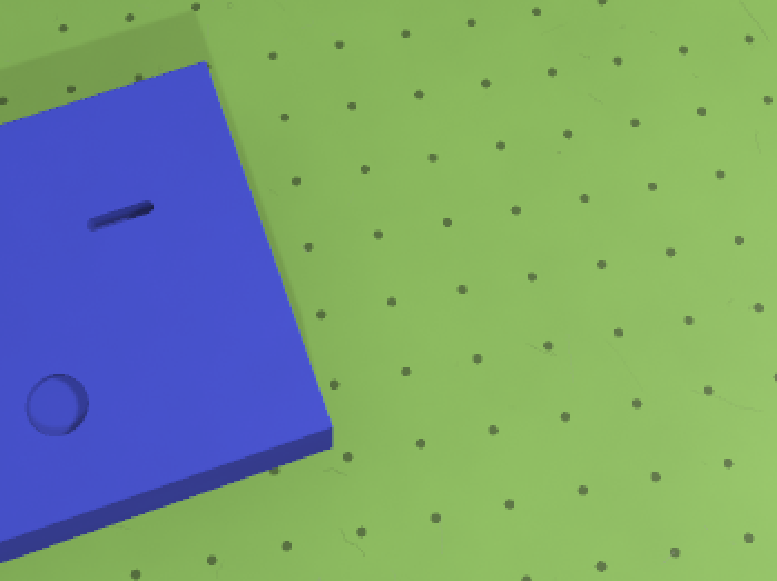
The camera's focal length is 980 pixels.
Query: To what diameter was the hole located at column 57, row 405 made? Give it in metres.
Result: 0.019
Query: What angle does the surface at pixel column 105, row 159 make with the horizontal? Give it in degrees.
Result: 0
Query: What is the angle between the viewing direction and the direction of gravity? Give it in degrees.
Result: 15
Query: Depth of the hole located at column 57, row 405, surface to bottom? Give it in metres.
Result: 0.004
